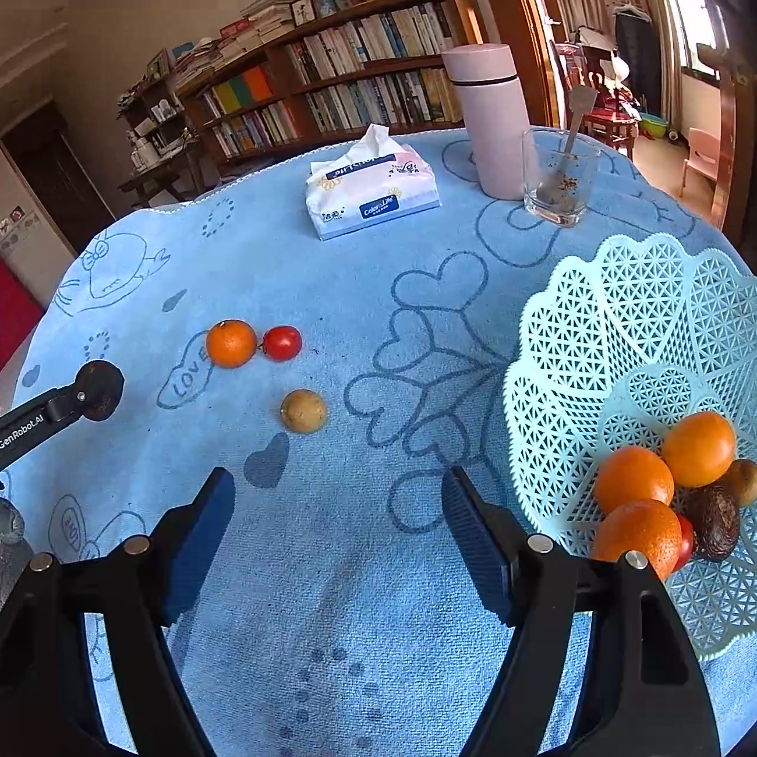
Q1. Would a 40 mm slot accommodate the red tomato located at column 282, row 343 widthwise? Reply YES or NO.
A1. YES

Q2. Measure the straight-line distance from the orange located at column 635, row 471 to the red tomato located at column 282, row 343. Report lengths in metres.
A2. 0.227 m

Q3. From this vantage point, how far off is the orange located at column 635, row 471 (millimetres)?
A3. 110 mm

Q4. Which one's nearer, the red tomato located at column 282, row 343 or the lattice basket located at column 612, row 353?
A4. the lattice basket

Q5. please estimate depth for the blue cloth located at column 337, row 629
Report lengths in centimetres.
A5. 14.4 cm

